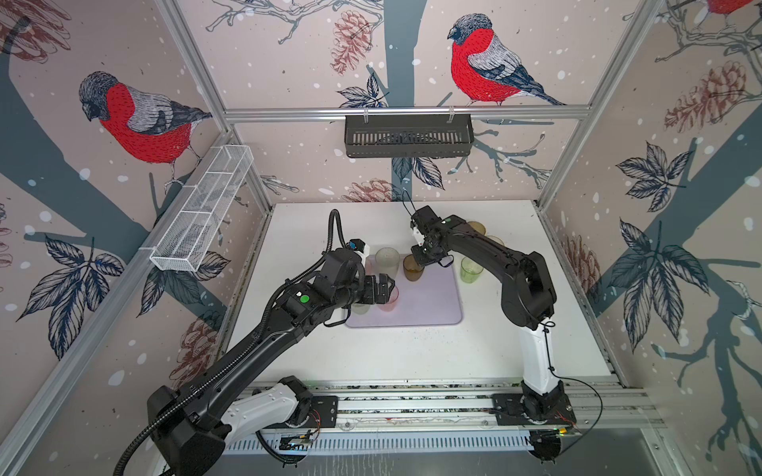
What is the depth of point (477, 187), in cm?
121.4
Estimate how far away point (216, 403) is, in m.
0.41
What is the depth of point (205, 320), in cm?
87.5
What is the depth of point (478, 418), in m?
0.74
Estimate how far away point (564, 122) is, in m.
0.98
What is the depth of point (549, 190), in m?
1.19
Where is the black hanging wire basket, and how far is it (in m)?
(364, 138), 0.947 m
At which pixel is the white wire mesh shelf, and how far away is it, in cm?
(182, 246), 71.0 cm
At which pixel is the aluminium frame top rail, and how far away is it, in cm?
(229, 110), 93.7 cm
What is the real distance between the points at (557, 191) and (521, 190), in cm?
13.6
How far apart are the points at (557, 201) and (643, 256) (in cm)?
45.9
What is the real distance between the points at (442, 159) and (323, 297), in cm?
77.1
